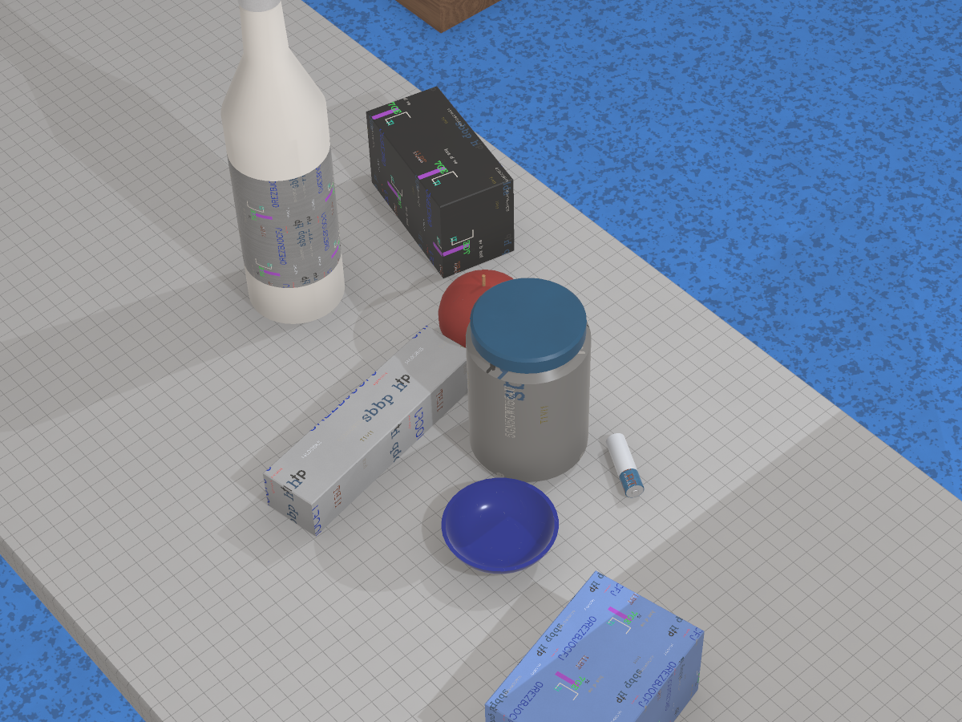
- camera range to the bowl seen at 499,525: 4.6 ft
- viewer distance to the box seen at 368,431: 4.6 ft
- depth reading for the battery seen at 624,465: 4.6 ft
- the point at 541,411 range from camera: 4.5 ft
- the bowl seen at 499,525 distance from the battery seen at 624,465: 0.3 ft
- camera-to-point at 23,262 distance: 5.2 ft
